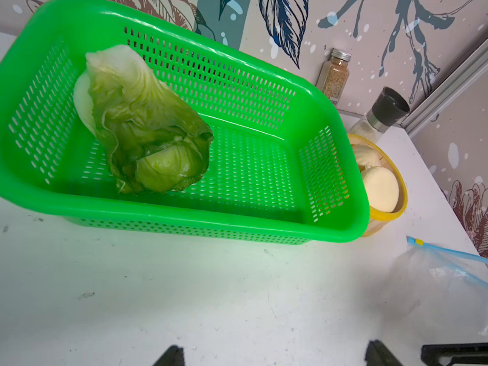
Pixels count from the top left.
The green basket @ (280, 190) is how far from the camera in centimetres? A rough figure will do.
The depth is 41 cm.
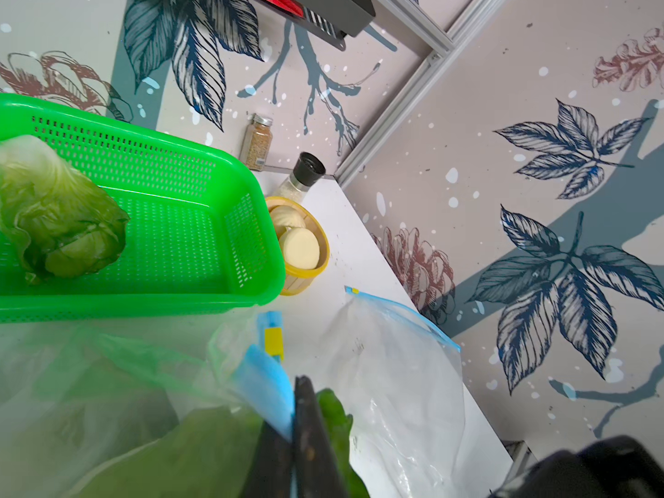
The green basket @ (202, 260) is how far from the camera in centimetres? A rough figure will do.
The depth is 49 cm.
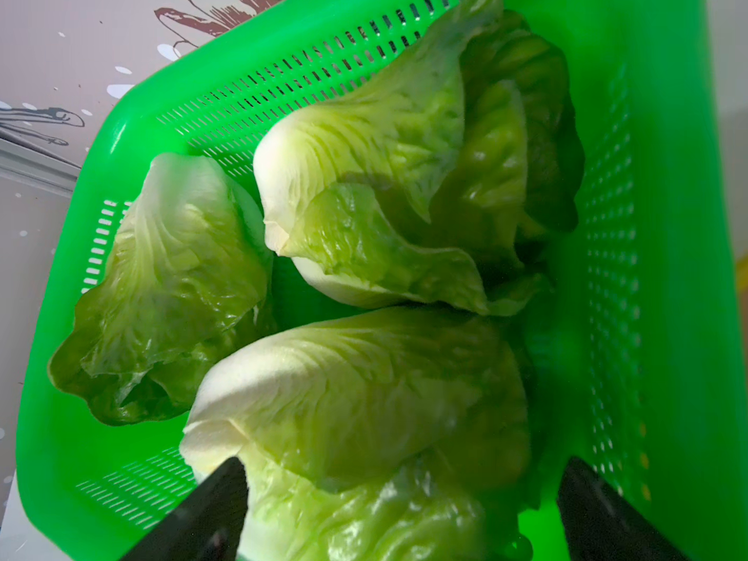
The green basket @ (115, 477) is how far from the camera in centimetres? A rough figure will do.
The depth is 24 cm.
